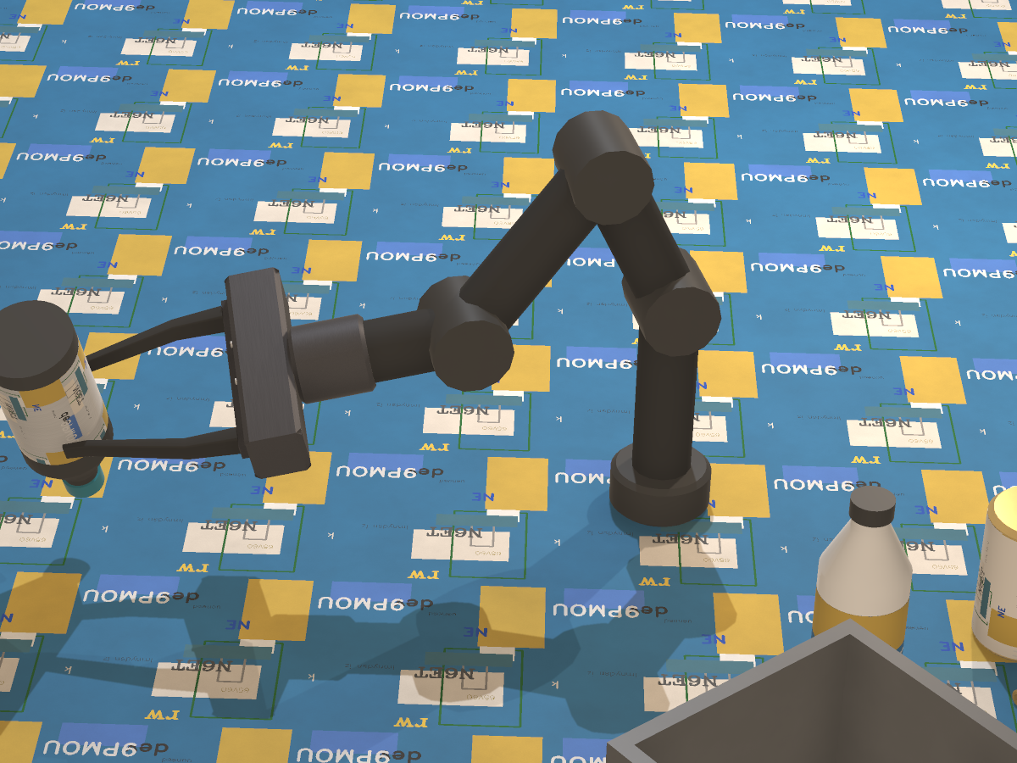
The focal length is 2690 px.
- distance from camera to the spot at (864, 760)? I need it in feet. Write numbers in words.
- six feet
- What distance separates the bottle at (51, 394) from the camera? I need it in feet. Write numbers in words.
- six feet
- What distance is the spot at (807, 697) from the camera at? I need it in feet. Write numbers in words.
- five feet
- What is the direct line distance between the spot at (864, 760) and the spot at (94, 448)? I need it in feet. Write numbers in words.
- two feet
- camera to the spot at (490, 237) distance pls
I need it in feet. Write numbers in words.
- eight feet
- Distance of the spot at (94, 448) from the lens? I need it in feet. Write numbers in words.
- six feet
